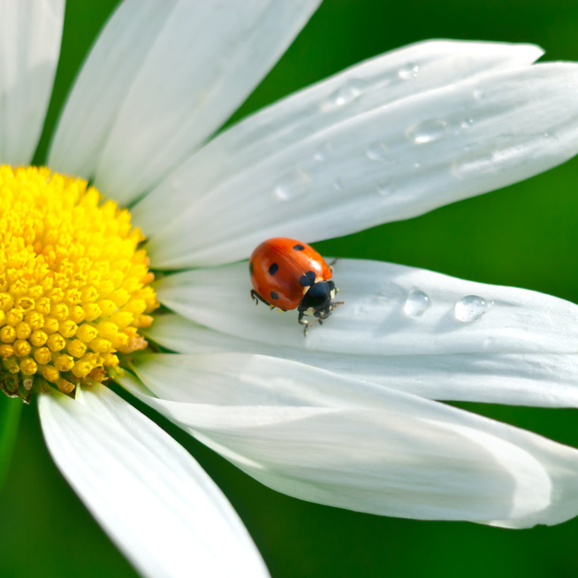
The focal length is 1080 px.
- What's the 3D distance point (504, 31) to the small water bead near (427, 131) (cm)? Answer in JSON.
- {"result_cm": 2}
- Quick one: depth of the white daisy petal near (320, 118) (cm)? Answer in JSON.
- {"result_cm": 7}
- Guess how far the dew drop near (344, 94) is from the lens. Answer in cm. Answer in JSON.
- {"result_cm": 7}
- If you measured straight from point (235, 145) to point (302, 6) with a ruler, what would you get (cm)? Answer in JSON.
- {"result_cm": 1}
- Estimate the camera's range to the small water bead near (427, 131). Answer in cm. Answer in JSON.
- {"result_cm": 7}
